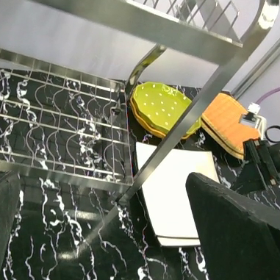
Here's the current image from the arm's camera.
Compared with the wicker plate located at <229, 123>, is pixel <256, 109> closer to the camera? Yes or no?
yes
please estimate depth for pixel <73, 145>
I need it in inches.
about 23.8 in
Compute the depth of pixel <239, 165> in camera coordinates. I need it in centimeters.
about 81.3 cm
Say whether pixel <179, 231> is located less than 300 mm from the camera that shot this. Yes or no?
no
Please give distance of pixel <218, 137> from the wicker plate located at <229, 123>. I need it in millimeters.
about 82 mm
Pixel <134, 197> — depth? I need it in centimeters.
about 59.1 cm
